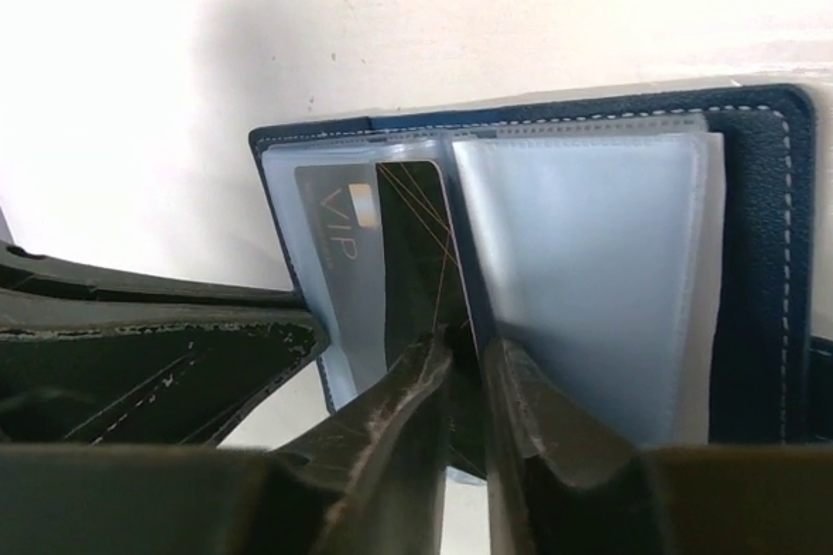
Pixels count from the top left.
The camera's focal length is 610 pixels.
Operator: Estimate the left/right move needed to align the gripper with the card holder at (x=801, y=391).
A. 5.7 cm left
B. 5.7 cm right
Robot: B
